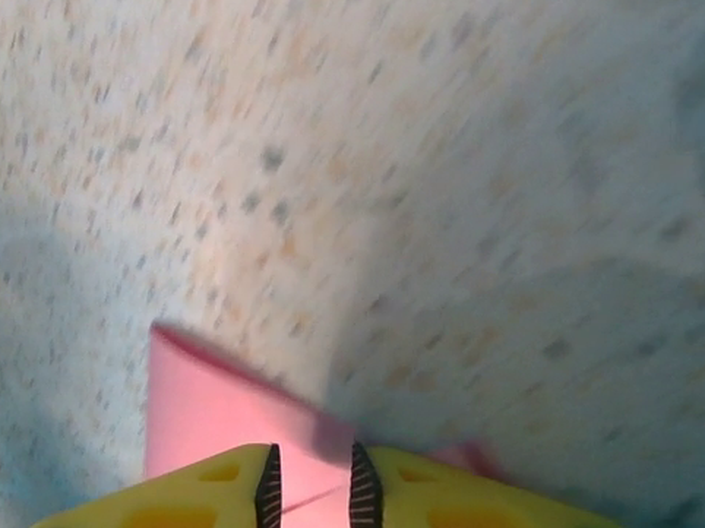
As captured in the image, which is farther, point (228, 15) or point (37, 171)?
point (37, 171)

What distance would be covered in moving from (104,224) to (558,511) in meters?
0.103

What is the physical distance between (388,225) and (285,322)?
0.027m

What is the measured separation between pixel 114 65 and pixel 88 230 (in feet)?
0.127

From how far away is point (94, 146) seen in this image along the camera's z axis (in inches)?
4.74

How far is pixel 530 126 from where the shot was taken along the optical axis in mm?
70

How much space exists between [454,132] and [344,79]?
19mm

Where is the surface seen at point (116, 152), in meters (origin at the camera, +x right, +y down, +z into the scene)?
(-0.049, -0.023, 0.116)

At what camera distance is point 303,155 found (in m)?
0.089

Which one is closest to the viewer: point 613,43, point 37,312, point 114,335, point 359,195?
point 613,43

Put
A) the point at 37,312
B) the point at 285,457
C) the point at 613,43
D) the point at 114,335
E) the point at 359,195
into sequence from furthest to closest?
1. the point at 37,312
2. the point at 114,335
3. the point at 285,457
4. the point at 359,195
5. the point at 613,43

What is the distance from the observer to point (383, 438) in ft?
0.300

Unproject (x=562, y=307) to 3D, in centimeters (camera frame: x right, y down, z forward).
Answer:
(2.6, 0.5, 7.2)

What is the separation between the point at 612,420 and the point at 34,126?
135mm

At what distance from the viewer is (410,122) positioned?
0.256ft

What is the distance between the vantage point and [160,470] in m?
0.130

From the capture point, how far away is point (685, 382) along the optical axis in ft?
0.217

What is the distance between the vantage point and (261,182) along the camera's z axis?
0.313 ft

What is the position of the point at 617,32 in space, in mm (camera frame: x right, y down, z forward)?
(28, -25, 63)

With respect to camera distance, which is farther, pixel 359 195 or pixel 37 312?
pixel 37 312

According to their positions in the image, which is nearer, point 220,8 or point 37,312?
point 220,8

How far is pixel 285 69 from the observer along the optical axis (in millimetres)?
88

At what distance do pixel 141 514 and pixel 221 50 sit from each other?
0.071 m
